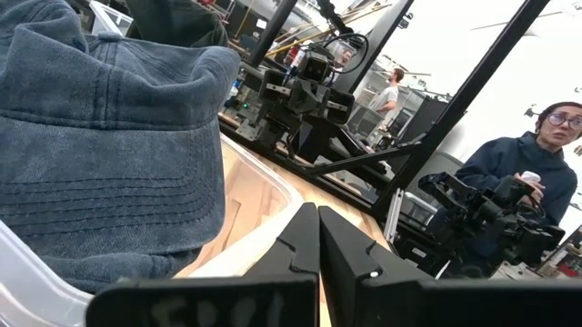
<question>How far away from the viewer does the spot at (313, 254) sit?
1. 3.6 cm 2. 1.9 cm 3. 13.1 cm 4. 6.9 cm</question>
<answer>4. 6.9 cm</answer>
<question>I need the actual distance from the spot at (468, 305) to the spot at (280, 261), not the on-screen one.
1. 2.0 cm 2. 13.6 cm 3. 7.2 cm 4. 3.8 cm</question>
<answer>4. 3.8 cm</answer>
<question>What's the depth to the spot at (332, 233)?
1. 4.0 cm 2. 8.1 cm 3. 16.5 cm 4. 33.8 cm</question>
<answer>2. 8.1 cm</answer>
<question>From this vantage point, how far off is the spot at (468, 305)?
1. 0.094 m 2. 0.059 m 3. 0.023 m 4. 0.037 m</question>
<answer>4. 0.037 m</answer>
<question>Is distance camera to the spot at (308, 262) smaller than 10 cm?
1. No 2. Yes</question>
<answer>2. Yes</answer>
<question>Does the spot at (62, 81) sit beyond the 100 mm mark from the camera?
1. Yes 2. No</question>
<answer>1. Yes</answer>
